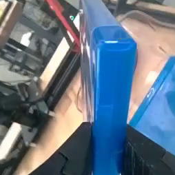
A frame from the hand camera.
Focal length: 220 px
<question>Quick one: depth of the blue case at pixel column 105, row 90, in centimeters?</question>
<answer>7.8 cm</answer>
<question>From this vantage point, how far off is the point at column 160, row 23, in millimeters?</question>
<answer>420 mm</answer>
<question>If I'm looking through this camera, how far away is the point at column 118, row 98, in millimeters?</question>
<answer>79 mm</answer>
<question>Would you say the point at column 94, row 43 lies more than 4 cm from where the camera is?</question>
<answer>yes</answer>
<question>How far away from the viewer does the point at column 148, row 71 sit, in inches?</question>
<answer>15.8 in</answer>
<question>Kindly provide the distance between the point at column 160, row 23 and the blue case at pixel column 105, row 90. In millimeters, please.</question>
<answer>386 mm</answer>
